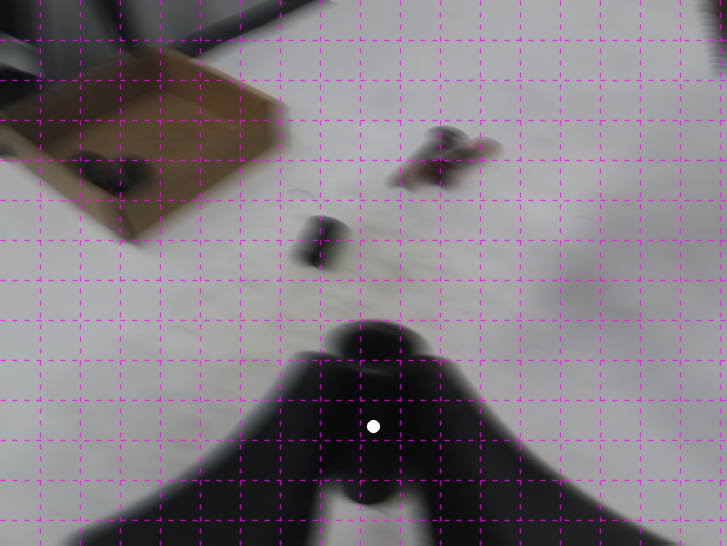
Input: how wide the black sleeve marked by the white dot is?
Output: 1.6 centimeters
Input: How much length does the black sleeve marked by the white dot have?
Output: 3.6 centimeters
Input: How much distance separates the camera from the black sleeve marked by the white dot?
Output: 10.4 centimeters
